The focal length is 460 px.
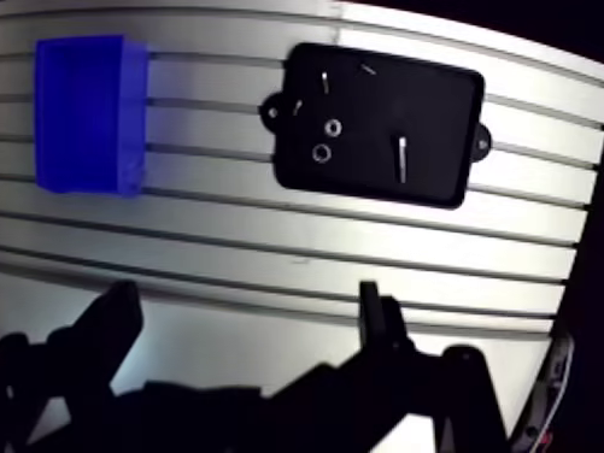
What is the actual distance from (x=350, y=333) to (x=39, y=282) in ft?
1.325

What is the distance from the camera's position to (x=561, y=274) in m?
0.508

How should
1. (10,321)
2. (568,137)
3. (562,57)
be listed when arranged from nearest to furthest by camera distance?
(562,57) < (568,137) < (10,321)

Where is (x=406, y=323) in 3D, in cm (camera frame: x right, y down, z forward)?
(12.6, 11.7, 54.2)

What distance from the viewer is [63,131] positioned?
456mm

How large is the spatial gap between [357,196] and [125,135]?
242mm

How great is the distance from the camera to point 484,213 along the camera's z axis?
49.0 cm

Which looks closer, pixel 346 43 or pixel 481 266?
pixel 346 43

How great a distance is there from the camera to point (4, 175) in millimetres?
507

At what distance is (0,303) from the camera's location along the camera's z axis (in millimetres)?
546

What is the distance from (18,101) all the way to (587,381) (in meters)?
2.129

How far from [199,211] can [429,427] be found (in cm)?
41.7

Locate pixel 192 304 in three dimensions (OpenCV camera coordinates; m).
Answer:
(-0.130, 0.091, 0.530)

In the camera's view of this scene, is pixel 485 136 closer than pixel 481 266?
Yes

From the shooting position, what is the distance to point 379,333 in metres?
0.130

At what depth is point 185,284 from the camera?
53.5cm

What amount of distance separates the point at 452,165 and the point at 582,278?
138.0 centimetres

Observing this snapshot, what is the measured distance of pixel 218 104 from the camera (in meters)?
0.471

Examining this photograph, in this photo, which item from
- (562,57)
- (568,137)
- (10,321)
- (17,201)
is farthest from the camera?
(10,321)

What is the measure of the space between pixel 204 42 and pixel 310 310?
12.71 inches

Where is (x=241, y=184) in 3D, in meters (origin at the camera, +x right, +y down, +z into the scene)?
(-0.065, -0.045, 0.493)

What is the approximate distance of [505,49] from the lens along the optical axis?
43.2cm

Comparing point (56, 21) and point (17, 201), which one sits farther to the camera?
point (17, 201)
